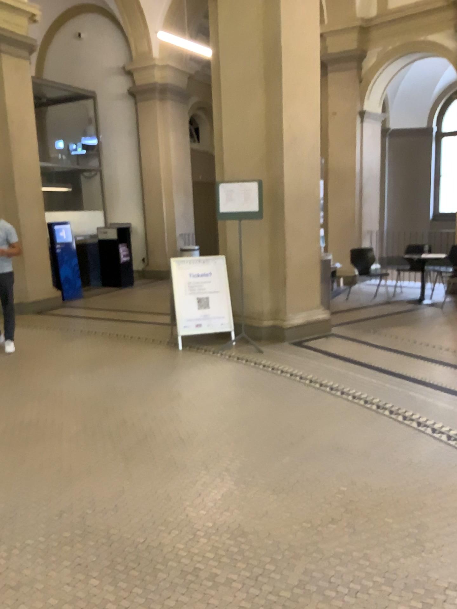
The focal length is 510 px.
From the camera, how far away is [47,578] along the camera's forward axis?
7.17ft

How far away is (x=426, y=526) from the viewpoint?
7.97 feet

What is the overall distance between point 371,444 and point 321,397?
0.88m

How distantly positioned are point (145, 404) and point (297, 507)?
5.94 feet

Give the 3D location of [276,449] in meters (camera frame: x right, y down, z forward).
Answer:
(0.30, 0.93, 3.24)

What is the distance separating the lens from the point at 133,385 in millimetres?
4535

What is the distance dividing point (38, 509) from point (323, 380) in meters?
2.59

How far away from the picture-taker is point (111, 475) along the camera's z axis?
2.99 metres

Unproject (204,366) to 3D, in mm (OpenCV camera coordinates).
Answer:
(-241, 620, 4977)

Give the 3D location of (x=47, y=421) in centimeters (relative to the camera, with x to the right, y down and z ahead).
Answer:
(-136, 89, 382)

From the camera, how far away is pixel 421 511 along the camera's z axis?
254 cm

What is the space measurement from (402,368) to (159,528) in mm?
2977

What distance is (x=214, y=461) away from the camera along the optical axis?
3115 mm

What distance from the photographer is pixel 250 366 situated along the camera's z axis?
16.2 ft

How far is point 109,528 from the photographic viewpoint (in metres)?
2.50

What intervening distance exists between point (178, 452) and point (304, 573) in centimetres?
130

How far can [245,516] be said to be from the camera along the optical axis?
255 cm
